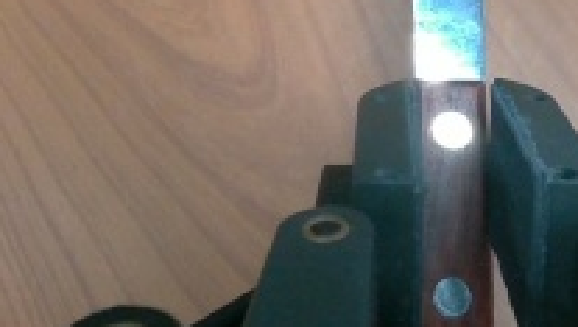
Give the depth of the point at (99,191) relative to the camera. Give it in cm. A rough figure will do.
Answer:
From the viewpoint of this photo, the point at (99,191) is 16 centimeters away.
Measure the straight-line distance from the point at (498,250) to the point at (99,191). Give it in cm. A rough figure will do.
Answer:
The estimated distance from the point at (99,191) to the point at (498,250) is 10 centimeters.
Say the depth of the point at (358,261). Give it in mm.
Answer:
The point at (358,261) lies at roughly 66 millimeters from the camera.
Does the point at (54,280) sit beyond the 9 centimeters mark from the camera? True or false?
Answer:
True
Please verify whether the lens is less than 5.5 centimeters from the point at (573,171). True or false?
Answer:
False
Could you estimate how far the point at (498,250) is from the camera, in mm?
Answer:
The distance between the lens and the point at (498,250) is 86 millimeters.
